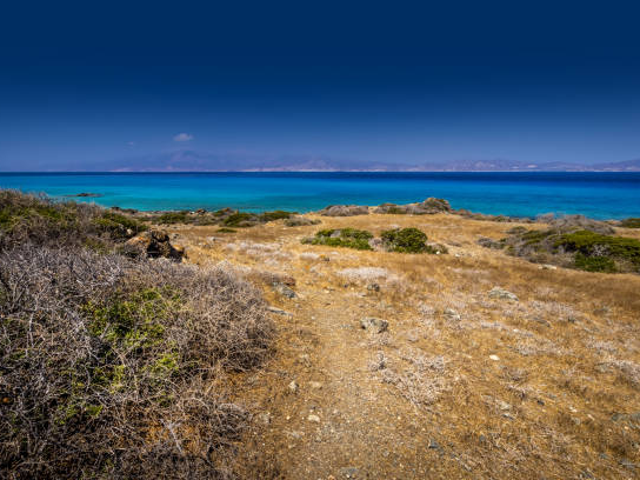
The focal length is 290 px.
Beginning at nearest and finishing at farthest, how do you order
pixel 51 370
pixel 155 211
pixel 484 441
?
pixel 51 370
pixel 484 441
pixel 155 211

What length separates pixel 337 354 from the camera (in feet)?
20.9

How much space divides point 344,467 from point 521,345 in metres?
5.81

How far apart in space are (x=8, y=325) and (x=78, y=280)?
909 mm

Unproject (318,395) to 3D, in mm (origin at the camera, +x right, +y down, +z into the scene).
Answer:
(-44, 2734, 5042)

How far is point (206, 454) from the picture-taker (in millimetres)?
3466

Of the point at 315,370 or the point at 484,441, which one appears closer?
the point at 484,441

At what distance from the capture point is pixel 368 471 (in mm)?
3790

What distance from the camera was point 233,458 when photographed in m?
3.58

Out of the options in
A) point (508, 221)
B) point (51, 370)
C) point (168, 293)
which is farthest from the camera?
point (508, 221)

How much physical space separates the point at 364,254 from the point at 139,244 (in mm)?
10638

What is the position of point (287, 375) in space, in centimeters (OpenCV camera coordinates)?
(-62, 256, 538)

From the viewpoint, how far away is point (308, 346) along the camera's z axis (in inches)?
257

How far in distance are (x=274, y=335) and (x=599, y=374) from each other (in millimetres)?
6890

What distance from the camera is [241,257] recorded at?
1426 cm

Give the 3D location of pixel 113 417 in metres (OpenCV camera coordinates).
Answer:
(-2.44, 2.09, 3.26)

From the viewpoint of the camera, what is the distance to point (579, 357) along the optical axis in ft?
22.9

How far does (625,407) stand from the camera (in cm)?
545

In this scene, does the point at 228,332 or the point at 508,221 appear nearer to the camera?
the point at 228,332

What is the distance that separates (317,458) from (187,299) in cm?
329

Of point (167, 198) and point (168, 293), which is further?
point (167, 198)

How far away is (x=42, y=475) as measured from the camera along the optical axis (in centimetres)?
275

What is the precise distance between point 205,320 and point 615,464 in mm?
6395
